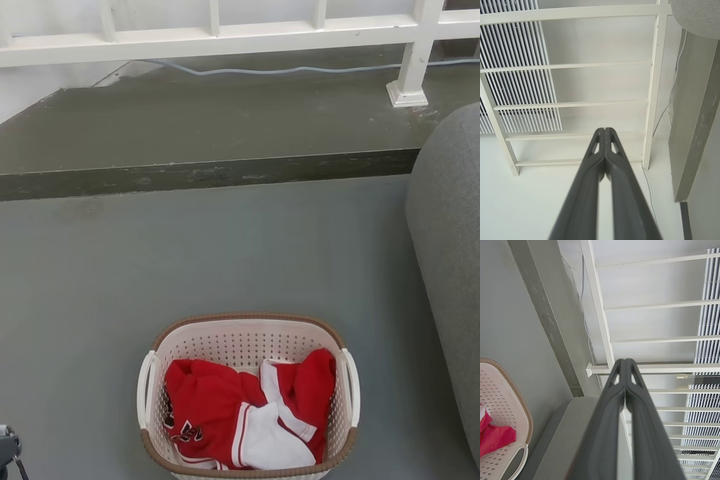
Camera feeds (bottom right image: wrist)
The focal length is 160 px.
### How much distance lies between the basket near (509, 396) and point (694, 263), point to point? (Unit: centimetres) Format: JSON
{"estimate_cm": 97.8}

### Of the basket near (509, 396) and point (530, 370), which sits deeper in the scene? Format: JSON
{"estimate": "point (530, 370)"}

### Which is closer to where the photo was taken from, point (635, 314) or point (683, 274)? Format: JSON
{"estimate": "point (683, 274)"}

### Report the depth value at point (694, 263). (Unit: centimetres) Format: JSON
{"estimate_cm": 76.4}

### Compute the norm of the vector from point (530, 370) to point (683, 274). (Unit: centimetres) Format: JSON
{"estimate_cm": 88.5}

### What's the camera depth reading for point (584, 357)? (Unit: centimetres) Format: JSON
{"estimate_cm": 102.5}

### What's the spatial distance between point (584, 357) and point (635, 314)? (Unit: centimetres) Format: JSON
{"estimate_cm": 41.3}

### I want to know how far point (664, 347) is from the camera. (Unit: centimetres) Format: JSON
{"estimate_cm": 105.9}

